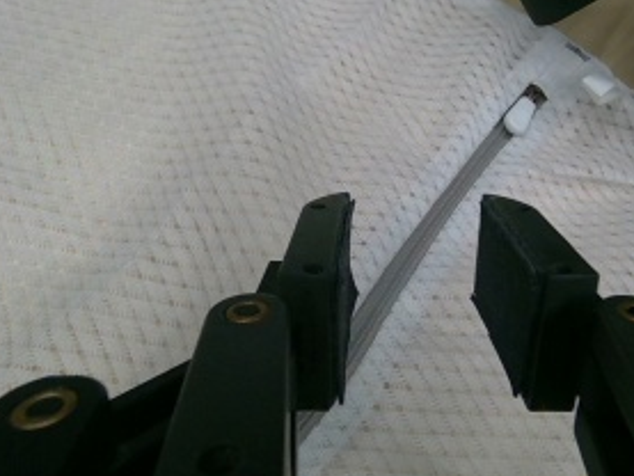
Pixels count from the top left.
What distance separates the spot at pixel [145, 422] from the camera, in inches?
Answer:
2.8
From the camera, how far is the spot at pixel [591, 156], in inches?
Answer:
7.8
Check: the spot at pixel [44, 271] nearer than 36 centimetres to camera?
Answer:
yes
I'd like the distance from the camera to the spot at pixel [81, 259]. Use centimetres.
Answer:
17.0
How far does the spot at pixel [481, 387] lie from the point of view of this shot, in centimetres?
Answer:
16.2
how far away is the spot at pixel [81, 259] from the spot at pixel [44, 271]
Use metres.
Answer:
0.011
